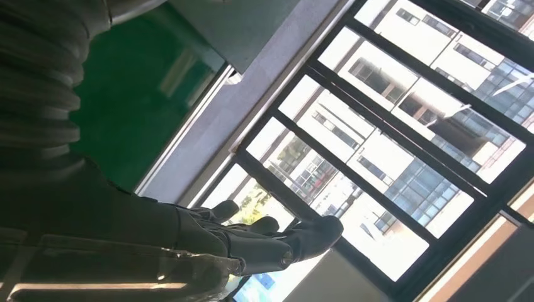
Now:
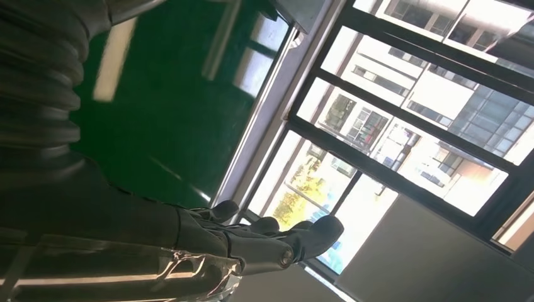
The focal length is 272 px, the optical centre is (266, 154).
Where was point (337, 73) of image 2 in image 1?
[294, 117]
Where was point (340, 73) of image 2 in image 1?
[297, 119]
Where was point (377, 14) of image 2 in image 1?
[339, 73]
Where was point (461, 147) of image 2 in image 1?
[391, 211]
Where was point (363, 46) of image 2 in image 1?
[323, 98]
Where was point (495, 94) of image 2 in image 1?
[428, 166]
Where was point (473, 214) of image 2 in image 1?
[395, 280]
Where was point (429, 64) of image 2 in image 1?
[377, 128]
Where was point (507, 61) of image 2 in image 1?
[441, 140]
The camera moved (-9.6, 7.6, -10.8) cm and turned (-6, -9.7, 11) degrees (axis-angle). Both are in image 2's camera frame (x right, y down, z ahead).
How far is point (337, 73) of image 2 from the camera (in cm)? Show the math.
Same point in image 1: (294, 117)
Lens distortion: small
Without the rotation = (294, 117) rotated by (6, 9.7, -11) degrees = (332, 76)
Disparity in x = 332 - 337 = -5 px, too small to triangulate
Estimated depth ~ 299.1 cm
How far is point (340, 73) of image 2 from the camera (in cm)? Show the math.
Same point in image 1: (297, 119)
Lens distortion: small
Without the rotation = (297, 119) rotated by (6, 9.7, -11) degrees = (335, 78)
Disparity in x = 335 - 340 = -5 px, too small to triangulate
Estimated depth ~ 297.9 cm
